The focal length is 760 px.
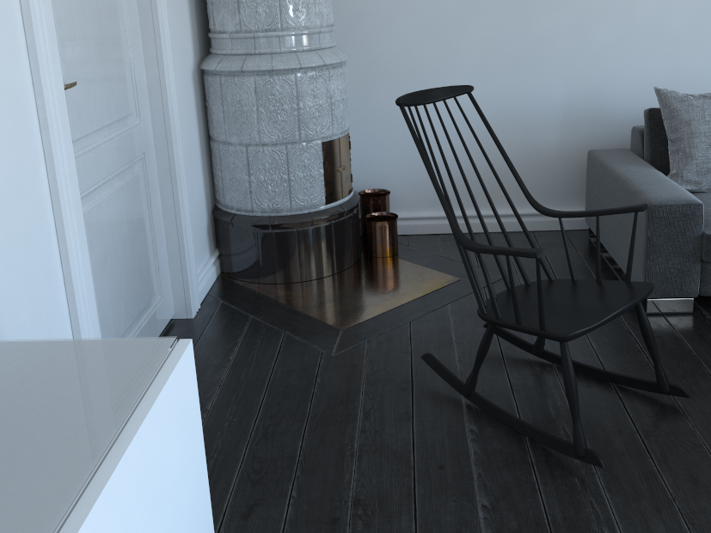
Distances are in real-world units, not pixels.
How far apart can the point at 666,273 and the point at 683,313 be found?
0.67 ft

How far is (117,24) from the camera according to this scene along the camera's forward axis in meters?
2.68

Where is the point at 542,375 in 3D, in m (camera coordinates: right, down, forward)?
(0.67, 0.38, 2.74)

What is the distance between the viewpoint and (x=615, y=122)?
3.99m

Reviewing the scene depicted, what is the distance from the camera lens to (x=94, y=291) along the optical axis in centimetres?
231

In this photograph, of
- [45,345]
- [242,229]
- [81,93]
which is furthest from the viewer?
[45,345]

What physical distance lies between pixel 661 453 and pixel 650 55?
2.36 meters

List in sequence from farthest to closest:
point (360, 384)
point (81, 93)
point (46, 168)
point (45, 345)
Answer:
point (45, 345)
point (360, 384)
point (81, 93)
point (46, 168)

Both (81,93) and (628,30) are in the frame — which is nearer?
(81,93)

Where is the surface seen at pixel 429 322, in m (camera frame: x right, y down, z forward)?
(0.31, 0.23, 3.19)

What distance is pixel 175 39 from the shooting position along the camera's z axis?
3.20 meters

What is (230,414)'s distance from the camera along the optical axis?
261 centimetres

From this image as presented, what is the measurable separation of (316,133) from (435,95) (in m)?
0.98

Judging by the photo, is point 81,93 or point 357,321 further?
point 357,321

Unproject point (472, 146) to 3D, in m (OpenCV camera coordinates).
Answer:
(0.64, -0.65, 4.09)

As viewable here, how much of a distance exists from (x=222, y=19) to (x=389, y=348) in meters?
1.67

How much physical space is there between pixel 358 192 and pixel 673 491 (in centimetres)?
247

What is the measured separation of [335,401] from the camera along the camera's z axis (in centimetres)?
265

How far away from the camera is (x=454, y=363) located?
2.86 m

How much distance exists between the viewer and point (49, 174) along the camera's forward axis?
206cm

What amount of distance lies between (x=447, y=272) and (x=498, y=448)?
1.45 meters

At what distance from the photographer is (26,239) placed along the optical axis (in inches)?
76.9
